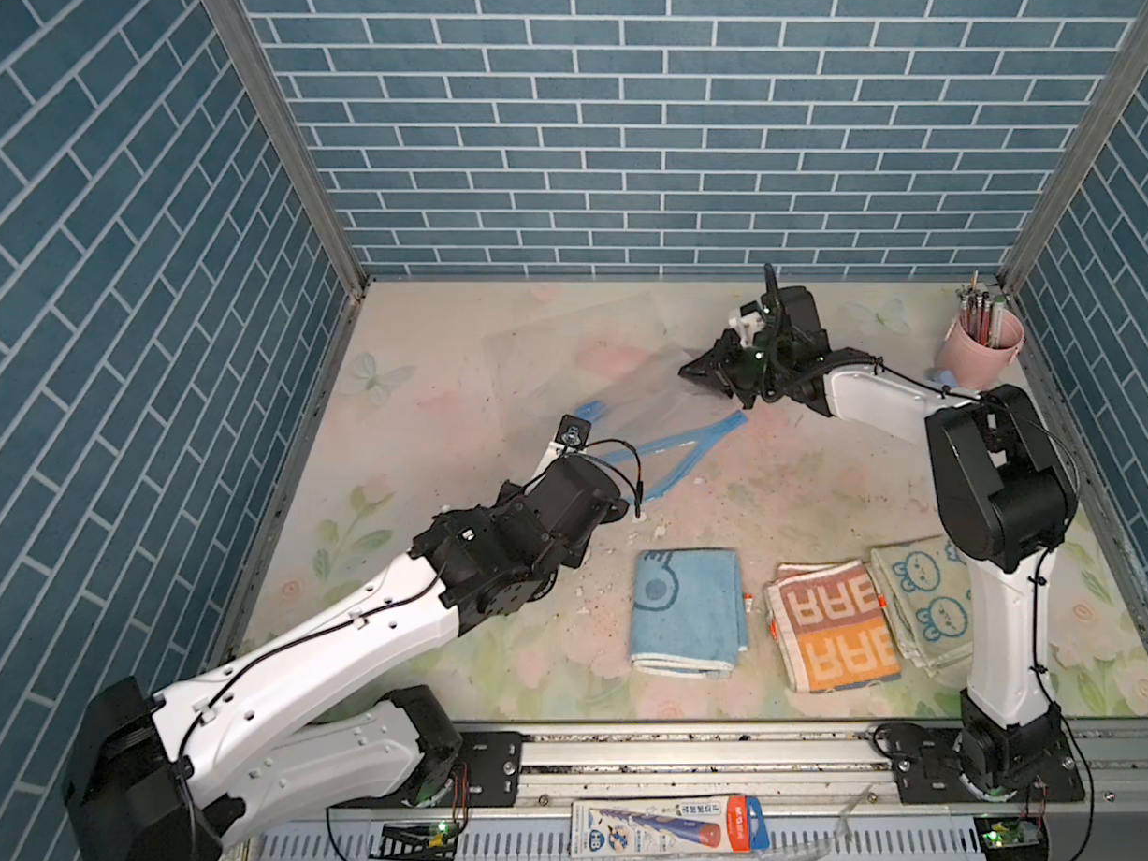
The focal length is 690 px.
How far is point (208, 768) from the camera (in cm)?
40.2
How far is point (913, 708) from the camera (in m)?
0.801
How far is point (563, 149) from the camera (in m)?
1.067
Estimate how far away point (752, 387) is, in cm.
89.1
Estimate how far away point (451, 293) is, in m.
1.236
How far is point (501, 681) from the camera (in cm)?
81.4
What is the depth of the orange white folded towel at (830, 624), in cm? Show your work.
Edges: (774, 634), (887, 614)
Physical size ≈ 14.2 cm
Size in the image = √((887 − 774)² + (634 − 614)²) = 115 px
Distance from the camera = focal length × physical size / size in the image = 690 × 14.2 / 115 = 85.2 cm
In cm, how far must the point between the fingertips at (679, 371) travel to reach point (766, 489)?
20.9
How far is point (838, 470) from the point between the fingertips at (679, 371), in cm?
27.4
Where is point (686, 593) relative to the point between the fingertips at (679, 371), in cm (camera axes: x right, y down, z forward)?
0.4, 27.2, -12.1
